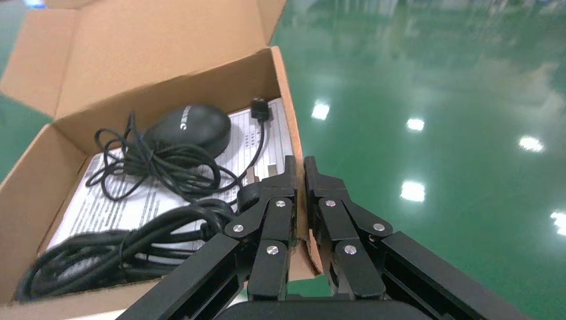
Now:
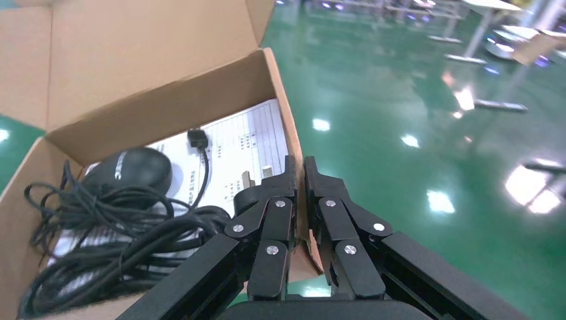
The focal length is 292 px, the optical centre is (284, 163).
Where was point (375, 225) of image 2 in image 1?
on the gripper
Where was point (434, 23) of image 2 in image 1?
out of view
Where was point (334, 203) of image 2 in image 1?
on the gripper
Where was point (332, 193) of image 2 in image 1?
on the gripper
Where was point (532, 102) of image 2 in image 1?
out of view
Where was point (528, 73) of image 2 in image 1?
out of view
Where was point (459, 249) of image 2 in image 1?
out of view
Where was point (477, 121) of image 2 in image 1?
out of view
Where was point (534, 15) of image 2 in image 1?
out of view
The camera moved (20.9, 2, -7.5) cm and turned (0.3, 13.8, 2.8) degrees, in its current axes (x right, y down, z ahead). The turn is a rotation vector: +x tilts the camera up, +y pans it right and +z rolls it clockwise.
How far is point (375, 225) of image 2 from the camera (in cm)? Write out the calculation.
Same point in image 1: it moves with the camera, so can't triangulate
Depth ≈ 10.1 cm
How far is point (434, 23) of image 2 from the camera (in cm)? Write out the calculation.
Same point in image 1: out of view, so can't triangulate
Depth ≈ 409.4 cm
